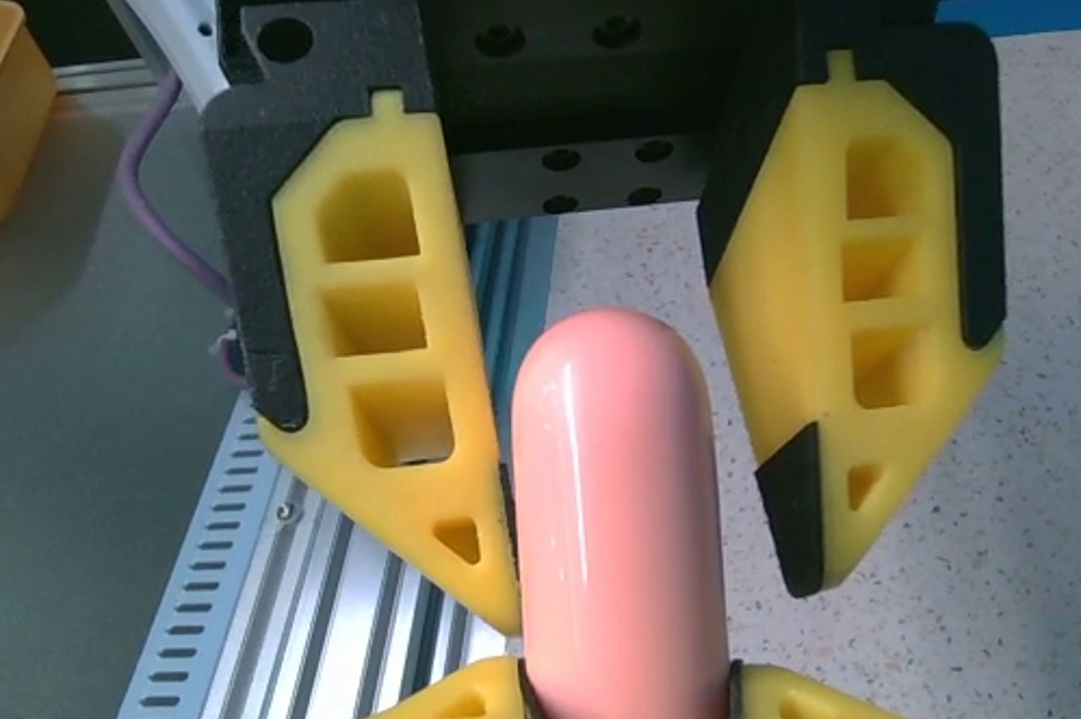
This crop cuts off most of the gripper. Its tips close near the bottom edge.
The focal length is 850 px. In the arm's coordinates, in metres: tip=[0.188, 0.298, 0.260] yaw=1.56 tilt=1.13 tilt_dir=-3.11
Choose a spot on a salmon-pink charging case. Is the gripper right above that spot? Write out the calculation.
Salmon-pink charging case: at (618, 564)
Where the gripper would land: (637, 713)
Gap right in the image: about 0.000 m
Gap up in the image: about 0.007 m
Image right, in the arm's axes = (cos(yaw), sin(yaw)) = (cos(1.56), sin(1.56)) = (0.011, 1.000)
Image up, in the arm's axes = (-sin(yaw), cos(yaw)) = (-1.000, 0.011)
Move = gap right * image right + gap up * image up = 0.000 * (0.011, 1.000) + 0.007 * (-1.000, 0.011) = (-0.007, 0.000) m
Target = tip + move = (0.188, 0.298) + (-0.007, 0.000) = (0.181, 0.298) m
Length of the move = sqrt((-0.007)^2 + 0.000^2) = 0.007 m
Lined up (within 0.02 m)? 0.007 < 0.02, so yes
